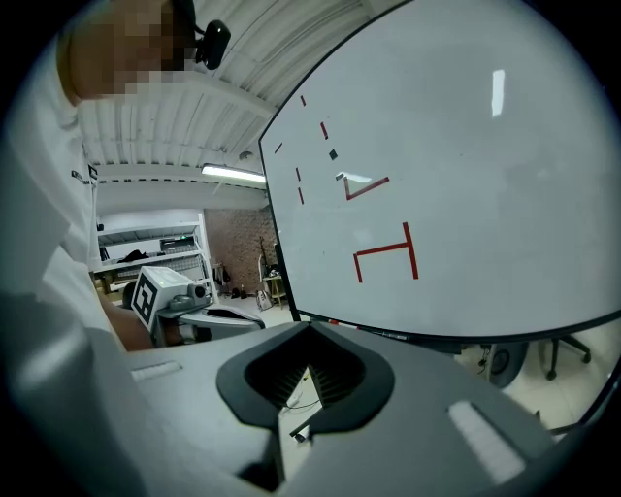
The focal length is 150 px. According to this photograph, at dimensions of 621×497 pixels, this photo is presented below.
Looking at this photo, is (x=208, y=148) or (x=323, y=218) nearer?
(x=323, y=218)

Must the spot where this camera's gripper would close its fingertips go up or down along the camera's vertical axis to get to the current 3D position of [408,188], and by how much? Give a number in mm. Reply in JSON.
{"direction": "up", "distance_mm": 174}

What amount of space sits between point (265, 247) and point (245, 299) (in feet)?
5.912

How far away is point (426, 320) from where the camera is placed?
0.257m

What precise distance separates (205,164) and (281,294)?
3.102 metres

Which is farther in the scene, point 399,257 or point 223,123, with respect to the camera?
point 223,123

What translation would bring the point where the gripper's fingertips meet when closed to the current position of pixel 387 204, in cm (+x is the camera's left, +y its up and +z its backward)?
(-17.5, 14.9, -18.6)

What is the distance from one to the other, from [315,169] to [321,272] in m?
0.334

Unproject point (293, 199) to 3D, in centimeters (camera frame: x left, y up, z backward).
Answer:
(6.5, 18.3, -53.2)

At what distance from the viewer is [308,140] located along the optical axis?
0.428 meters

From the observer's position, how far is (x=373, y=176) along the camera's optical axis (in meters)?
0.303

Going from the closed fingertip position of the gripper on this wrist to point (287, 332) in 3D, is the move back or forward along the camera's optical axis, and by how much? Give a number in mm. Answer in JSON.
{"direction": "back", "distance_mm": 20}

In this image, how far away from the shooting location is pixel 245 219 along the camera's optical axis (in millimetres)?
4549

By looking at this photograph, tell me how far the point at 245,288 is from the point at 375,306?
496.3 centimetres

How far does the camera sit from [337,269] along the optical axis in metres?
0.433

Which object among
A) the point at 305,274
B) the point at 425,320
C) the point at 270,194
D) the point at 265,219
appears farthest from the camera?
the point at 265,219

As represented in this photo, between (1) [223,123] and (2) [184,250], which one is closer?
(1) [223,123]

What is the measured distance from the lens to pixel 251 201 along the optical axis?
3840 mm

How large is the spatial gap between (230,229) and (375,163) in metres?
5.581

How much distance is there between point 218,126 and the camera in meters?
1.568

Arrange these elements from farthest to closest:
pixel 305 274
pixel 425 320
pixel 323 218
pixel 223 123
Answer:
pixel 223 123, pixel 305 274, pixel 323 218, pixel 425 320

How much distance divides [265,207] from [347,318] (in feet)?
13.977

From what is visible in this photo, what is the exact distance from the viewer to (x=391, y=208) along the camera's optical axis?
11.35 inches

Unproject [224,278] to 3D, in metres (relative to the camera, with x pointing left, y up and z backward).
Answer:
(3.241, -1.126, -4.997)

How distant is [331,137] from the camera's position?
361 millimetres

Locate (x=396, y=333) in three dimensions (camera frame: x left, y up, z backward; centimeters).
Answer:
(-21.6, -21.6, -30.9)

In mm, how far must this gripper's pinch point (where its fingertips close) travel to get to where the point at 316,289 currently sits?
423
